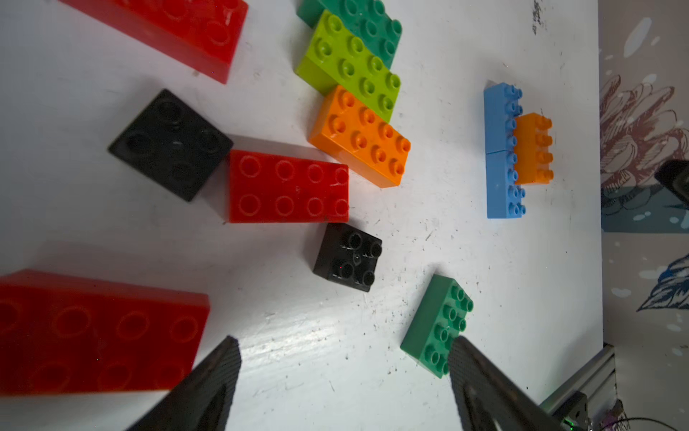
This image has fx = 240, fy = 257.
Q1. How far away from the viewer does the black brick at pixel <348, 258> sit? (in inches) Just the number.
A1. 5.5

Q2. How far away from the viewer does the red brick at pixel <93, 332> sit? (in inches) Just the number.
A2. 3.3

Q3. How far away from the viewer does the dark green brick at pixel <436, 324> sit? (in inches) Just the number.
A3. 7.1

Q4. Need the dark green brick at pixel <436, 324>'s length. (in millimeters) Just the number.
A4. 63

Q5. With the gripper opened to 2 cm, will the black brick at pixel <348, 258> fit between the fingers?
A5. no

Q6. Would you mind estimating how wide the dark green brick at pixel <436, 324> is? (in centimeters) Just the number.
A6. 3.7

